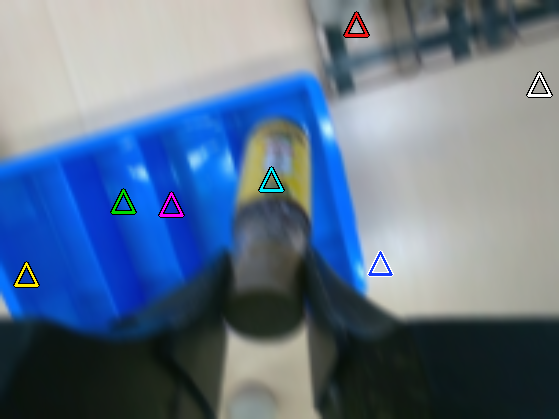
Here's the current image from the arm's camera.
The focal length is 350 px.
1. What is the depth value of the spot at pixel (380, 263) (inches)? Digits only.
15.2
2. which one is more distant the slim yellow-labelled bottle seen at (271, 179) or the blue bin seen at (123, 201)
blue bin
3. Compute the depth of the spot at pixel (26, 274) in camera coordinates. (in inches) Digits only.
13.9
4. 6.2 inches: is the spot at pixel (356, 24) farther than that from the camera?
Yes
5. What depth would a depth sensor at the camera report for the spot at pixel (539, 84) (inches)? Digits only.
13.4
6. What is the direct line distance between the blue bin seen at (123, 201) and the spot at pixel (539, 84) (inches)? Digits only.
17.9
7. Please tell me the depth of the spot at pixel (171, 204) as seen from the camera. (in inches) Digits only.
13.9
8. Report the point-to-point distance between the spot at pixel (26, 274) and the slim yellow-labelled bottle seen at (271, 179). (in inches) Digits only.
13.1
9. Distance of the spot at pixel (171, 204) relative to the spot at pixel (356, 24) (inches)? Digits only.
10.1
